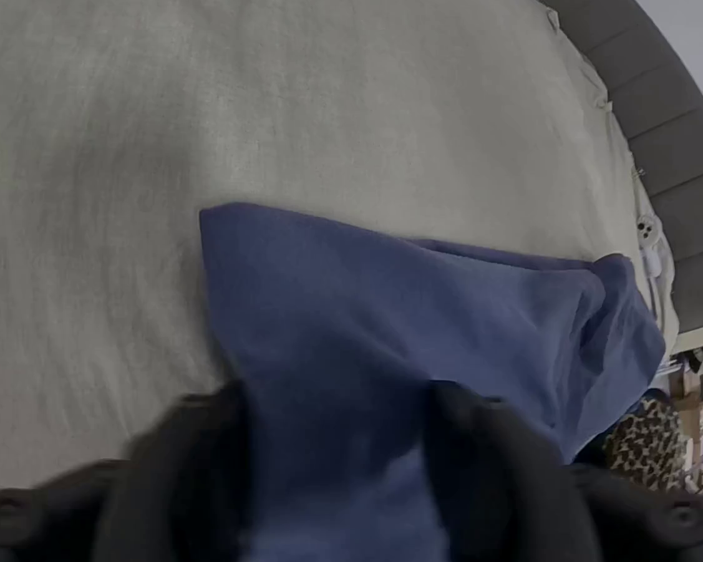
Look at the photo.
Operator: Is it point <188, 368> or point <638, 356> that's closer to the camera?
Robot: Point <188, 368>.
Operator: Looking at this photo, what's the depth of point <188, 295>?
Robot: 10.6 centimetres.
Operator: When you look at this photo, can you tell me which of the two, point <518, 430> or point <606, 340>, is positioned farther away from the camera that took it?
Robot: Point <606, 340>.
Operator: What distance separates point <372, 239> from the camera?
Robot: 14.5 centimetres.
